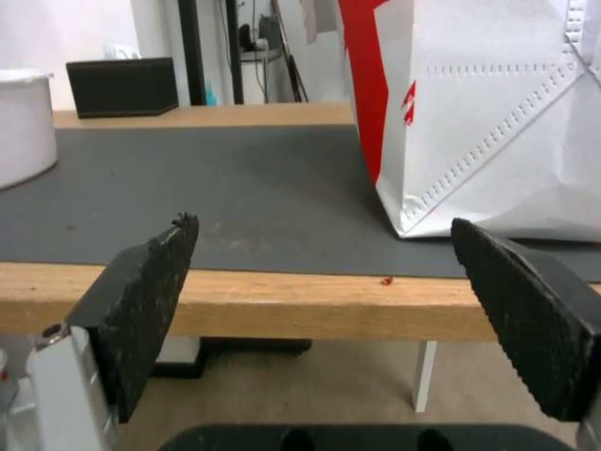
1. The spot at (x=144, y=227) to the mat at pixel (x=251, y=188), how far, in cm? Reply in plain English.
The 3D distance between the spot at (x=144, y=227) and the mat at pixel (x=251, y=188) comes to 11.8 cm.
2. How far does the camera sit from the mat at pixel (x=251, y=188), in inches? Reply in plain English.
The distance from the camera to the mat at pixel (x=251, y=188) is 14.1 in.
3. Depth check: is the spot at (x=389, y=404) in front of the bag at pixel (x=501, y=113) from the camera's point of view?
No
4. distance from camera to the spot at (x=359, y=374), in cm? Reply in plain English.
In camera coordinates, the spot at (x=359, y=374) has a depth of 115.6 cm.
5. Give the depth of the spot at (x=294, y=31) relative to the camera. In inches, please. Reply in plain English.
From where the picture was taken, the spot at (x=294, y=31) is about 109.3 in away.
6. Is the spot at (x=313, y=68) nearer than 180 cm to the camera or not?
No
